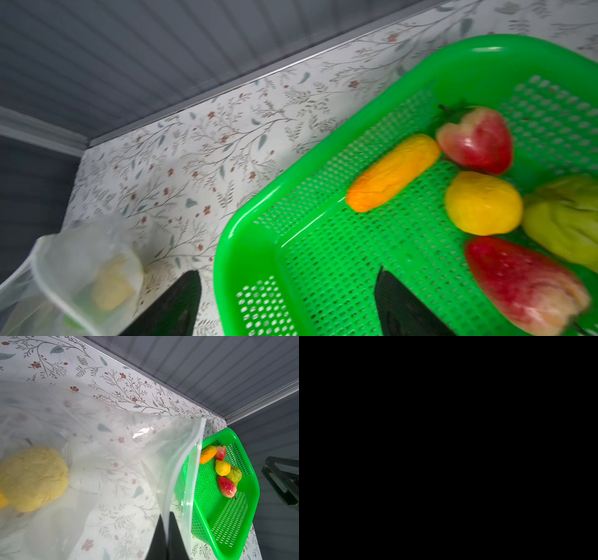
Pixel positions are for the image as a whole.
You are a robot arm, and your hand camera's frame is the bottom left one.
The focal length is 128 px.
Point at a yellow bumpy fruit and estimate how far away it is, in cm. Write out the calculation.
Pixel: (33, 478)
Endpoints: (18, 451), (48, 502)
Size in the image = √((48 - 18)² + (502 - 451)²) = 59 px
Actual size ≈ 7.8 cm
Distance from the camera = focal length × actual size / size in the image = 128 × 7.8 / 59 = 16.9 cm
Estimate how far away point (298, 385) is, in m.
0.552
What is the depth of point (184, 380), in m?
0.524
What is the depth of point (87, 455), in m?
0.260
